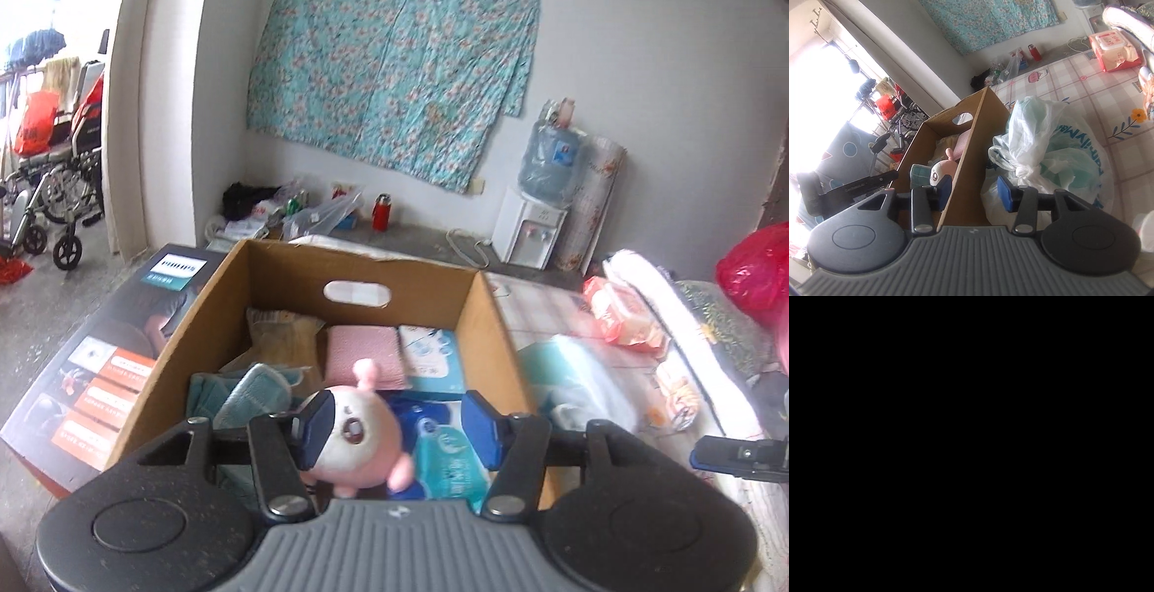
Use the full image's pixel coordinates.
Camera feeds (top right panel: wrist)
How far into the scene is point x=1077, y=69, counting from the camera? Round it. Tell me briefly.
41 cm or so.
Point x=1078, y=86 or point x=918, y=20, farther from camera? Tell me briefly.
Point x=918, y=20 is further away.
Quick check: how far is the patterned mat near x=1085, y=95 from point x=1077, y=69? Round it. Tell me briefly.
roughly 13 cm
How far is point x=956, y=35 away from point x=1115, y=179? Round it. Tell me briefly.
Looks like 196 cm.
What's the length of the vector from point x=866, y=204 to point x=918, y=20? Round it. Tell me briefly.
Approximately 202 cm.
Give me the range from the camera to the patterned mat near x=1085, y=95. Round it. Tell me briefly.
That's 34 cm.
